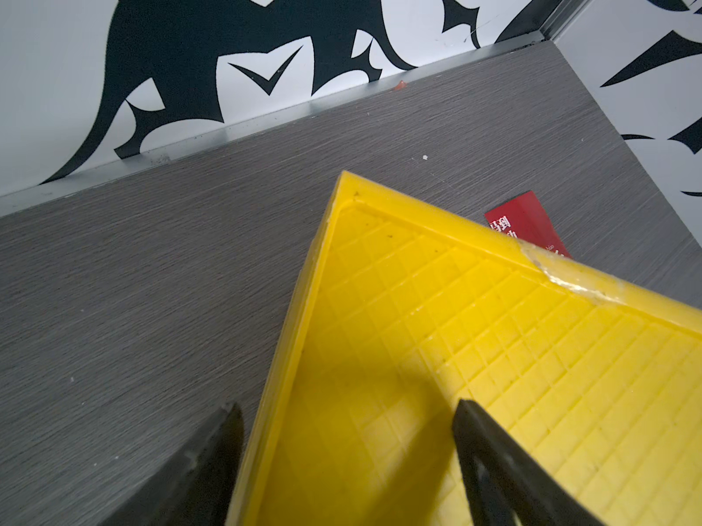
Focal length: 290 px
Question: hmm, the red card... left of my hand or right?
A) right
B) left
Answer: A) right

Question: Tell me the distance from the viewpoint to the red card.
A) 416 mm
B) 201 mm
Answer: A) 416 mm

